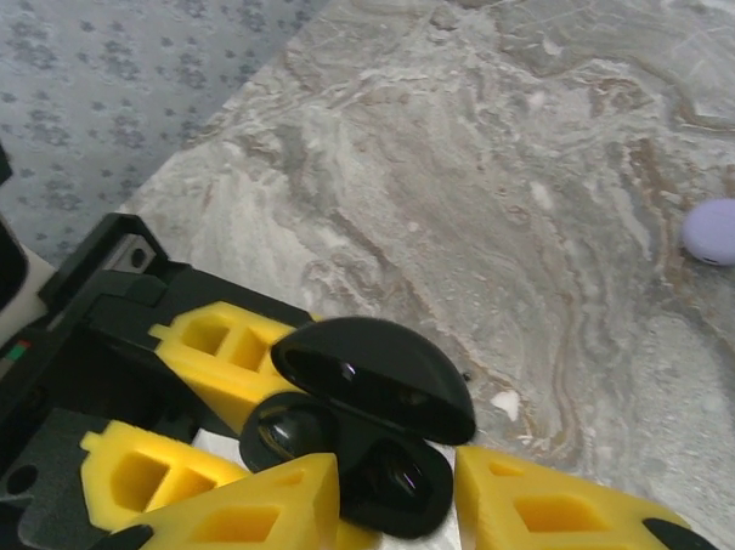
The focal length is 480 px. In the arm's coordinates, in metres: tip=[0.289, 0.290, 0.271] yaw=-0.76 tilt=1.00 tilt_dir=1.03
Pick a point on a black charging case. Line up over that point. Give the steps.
Black charging case: at (384, 389)
Where the gripper would land: (404, 475)
Offset right in the picture ≈ -0.002 m
Offset up in the picture ≈ 0.016 m
Picture right, in the arm's axes = (cos(yaw), sin(yaw)) = (cos(-0.76), sin(-0.76)) = (0.725, -0.689)
Picture up, in the arm's axes = (-sin(yaw), cos(yaw)) = (0.689, 0.725)
Move = offset right × picture right + offset up × picture up = -0.002 × (0.725, -0.689) + 0.016 × (0.689, 0.725) = (0.010, 0.013) m
Goal = tip + move = (0.289, 0.290) + (0.010, 0.013) = (0.299, 0.303) m
Length of the move = √(0.010² + 0.013²) = 0.016 m
Lined up to begin with (within 0.02 m)? 0.016 < 0.02, so yes
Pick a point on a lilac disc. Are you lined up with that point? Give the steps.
Lilac disc: at (724, 231)
Where the gripper would land: (404, 475)
Offset right in the picture ≈ 0.164 m
Offset up in the picture ≈ 0.178 m
Picture right, in the arm's axes = (cos(yaw), sin(yaw)) = (cos(-0.76), sin(-0.76)) = (0.725, -0.689)
Picture up, in the arm's axes = (-sin(yaw), cos(yaw)) = (0.689, 0.725)
Move = offset right × picture right + offset up × picture up = 0.164 × (0.725, -0.689) + 0.178 × (0.689, 0.725) = (0.242, 0.016) m
Goal = tip + move = (0.289, 0.290) + (0.242, 0.016) = (0.531, 0.306) m
Length of the move = √(0.242² + 0.016²) = 0.243 m
Lined up (within 0.02 m)? 0.243 ≥ 0.02, so no
